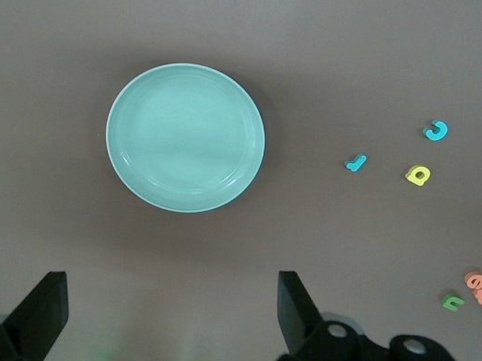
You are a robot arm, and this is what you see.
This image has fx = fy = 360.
gap fingertips the green plate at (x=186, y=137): 30 cm
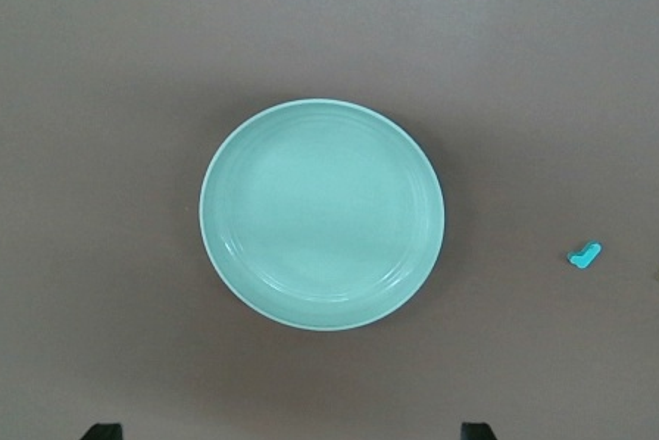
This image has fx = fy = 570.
gap fingertips the green plate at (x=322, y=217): 32 cm
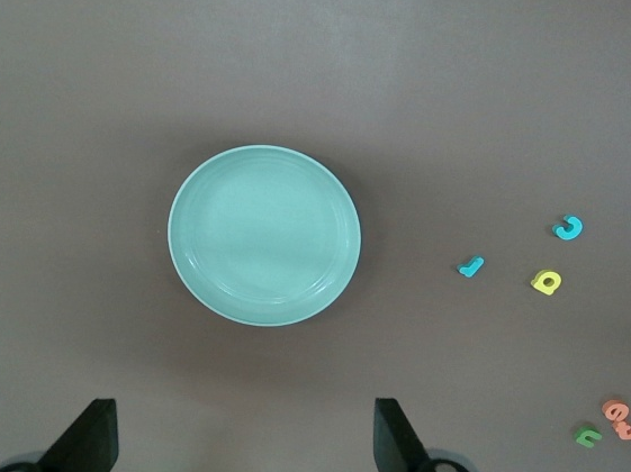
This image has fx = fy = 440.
gap fingertips the green plate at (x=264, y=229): 31 cm
